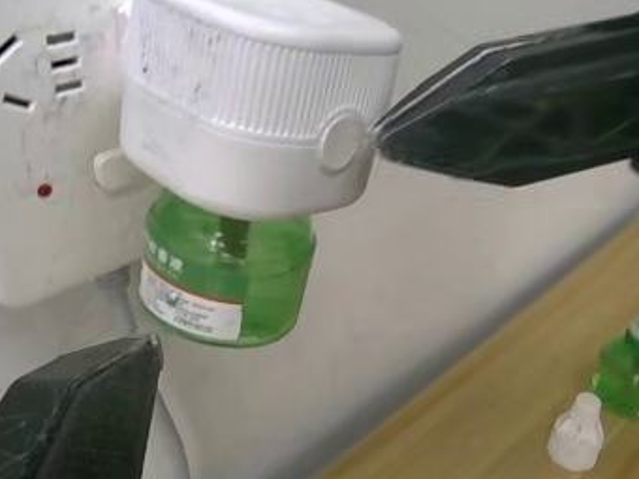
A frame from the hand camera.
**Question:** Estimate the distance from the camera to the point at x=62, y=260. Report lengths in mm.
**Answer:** 203

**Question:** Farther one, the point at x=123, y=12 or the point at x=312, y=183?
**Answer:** point at x=123, y=12

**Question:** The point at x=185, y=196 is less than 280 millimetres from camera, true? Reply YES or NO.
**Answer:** YES

